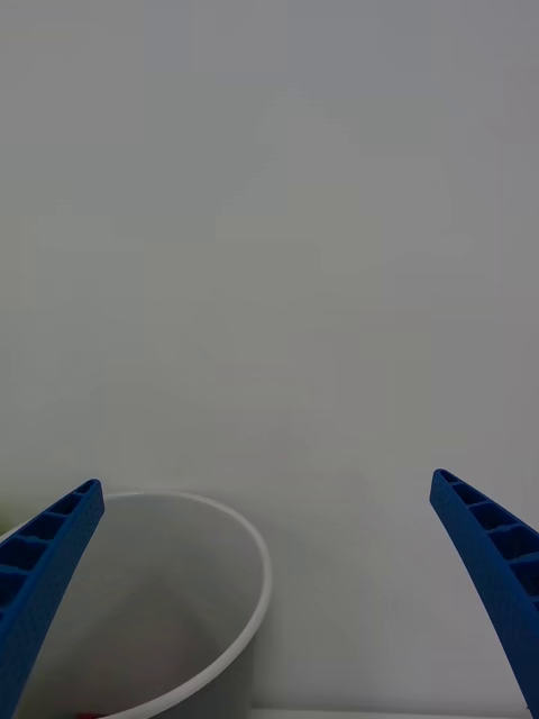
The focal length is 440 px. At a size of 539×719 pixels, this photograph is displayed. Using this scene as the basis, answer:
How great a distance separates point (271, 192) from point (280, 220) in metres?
0.021

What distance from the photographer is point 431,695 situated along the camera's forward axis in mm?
434

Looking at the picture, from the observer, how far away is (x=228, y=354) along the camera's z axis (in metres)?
0.358

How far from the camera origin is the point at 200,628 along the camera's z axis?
15.48 inches

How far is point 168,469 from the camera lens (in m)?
0.387

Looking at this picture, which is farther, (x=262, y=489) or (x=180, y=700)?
(x=262, y=489)

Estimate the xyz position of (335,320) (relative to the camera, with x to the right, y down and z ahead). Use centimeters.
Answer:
(5.5, -3.3, 34.7)

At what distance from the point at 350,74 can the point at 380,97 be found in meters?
0.025

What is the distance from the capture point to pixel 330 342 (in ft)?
1.154

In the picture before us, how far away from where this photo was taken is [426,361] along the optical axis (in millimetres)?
352

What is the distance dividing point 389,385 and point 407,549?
157mm

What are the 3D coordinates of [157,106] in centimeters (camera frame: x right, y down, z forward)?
(-7.7, -18.5, 31.4)

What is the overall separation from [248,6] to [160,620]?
493mm

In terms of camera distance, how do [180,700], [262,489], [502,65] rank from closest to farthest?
[180,700] < [502,65] < [262,489]

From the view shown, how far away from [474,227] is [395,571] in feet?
0.995

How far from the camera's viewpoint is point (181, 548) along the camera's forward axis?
1.264 ft

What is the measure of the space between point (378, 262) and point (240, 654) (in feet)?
0.895

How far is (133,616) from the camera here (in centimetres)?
39.0

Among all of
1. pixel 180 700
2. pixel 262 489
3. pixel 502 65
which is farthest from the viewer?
pixel 262 489

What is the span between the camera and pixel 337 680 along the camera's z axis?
435 mm

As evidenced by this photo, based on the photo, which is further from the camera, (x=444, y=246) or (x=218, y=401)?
(x=218, y=401)

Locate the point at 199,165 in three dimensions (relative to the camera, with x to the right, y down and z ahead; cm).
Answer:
(-4.8, -14.5, 32.4)
